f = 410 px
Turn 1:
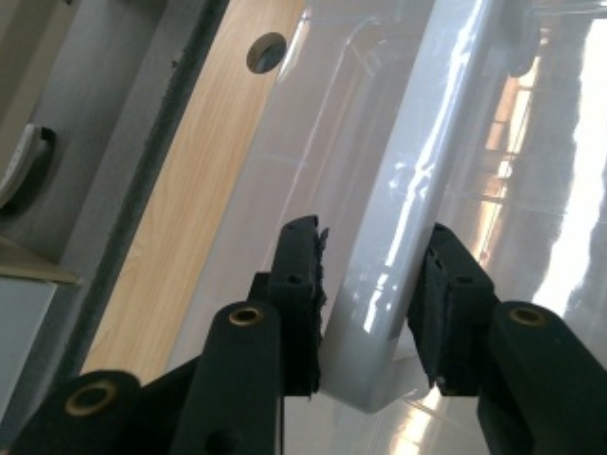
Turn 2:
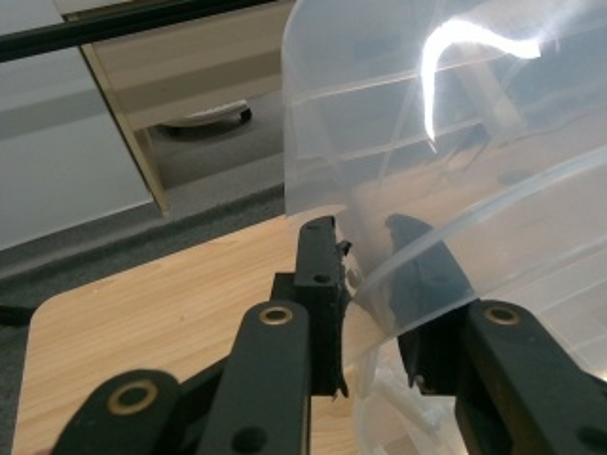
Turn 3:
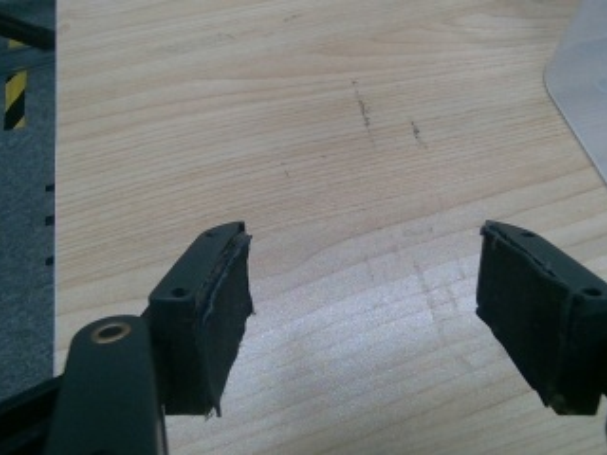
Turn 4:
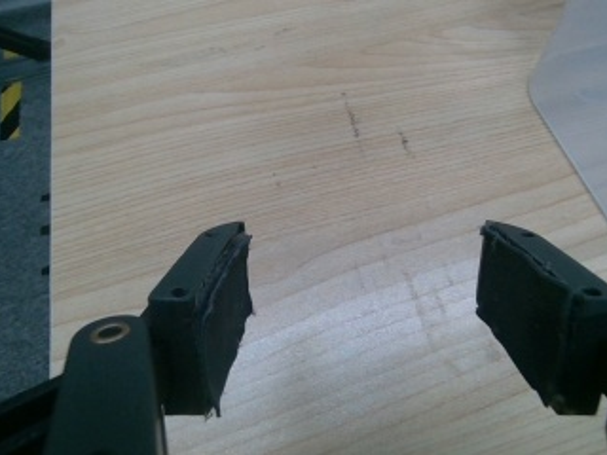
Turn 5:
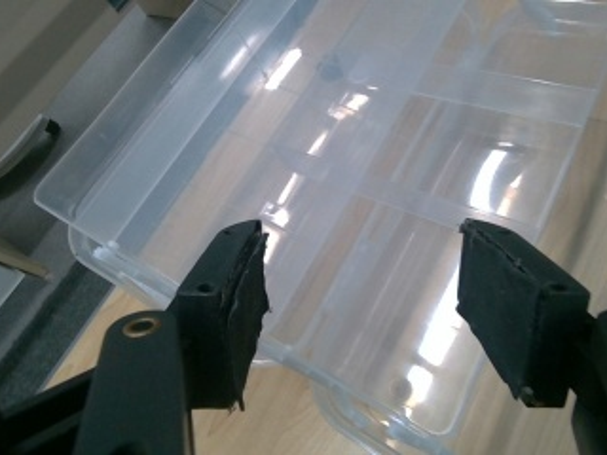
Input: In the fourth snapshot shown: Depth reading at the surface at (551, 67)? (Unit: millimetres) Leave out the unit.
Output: 182
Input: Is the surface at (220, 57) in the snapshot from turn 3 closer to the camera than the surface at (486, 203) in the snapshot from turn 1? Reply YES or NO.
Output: YES.
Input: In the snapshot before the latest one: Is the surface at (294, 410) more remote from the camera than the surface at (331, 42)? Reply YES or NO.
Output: NO.
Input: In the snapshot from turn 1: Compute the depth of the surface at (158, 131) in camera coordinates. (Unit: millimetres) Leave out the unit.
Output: 1416
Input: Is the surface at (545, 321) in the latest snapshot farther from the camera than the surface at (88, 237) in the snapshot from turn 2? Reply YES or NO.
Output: NO.
